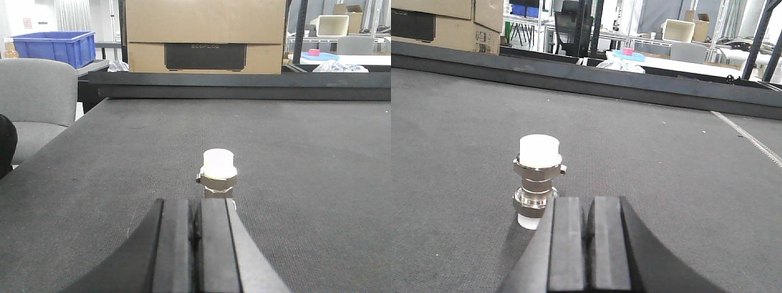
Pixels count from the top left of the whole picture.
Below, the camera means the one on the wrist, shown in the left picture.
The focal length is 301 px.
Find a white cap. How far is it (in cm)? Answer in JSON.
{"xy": [219, 175], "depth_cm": 31.1}
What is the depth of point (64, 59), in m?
1.335
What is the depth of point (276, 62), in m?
0.869
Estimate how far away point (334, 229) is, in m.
0.353
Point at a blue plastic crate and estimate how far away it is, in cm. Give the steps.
Position in the image: (52, 45)
Endpoints: (16, 51), (95, 49)
Span in pixels = sqrt((95 - 16)^2 + (51 - 49)^2) = 79 px
Real span ≈ 38.2 cm
Distance = focal length * real span / span in pixels = 301 * 38.2 / 79 = 145.5 cm
